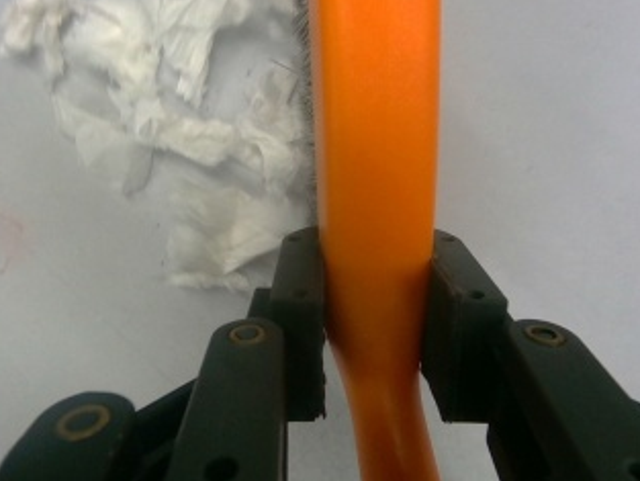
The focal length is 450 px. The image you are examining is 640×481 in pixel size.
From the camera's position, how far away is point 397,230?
0.280ft

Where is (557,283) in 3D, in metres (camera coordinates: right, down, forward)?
(0.084, 0.015, 0.156)

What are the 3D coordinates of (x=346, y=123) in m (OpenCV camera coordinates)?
(0.005, -0.021, 0.082)

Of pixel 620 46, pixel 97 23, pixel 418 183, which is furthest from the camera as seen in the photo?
pixel 97 23

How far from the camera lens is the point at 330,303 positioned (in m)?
0.093

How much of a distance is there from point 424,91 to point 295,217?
0.317 ft

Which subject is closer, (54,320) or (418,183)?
(418,183)

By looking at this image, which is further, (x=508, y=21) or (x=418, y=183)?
(x=508, y=21)

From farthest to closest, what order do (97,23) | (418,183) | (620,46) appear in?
1. (97,23)
2. (620,46)
3. (418,183)

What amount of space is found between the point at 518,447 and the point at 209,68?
6.44 inches

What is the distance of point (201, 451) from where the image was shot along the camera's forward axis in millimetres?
49

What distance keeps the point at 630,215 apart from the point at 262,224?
132mm

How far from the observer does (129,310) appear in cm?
18.4

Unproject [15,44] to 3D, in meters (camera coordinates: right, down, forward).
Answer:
(-0.129, -0.083, 0.189)

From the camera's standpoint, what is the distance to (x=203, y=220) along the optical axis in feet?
0.577

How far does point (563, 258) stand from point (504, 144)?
0.150 ft

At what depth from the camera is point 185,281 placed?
179 mm

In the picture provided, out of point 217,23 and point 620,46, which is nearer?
point 620,46

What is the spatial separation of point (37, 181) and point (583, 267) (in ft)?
0.716

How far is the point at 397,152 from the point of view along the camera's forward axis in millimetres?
82

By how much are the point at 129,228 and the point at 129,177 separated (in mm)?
21

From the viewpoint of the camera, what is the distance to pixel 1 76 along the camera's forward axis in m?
0.191

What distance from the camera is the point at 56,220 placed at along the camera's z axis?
18.8 centimetres
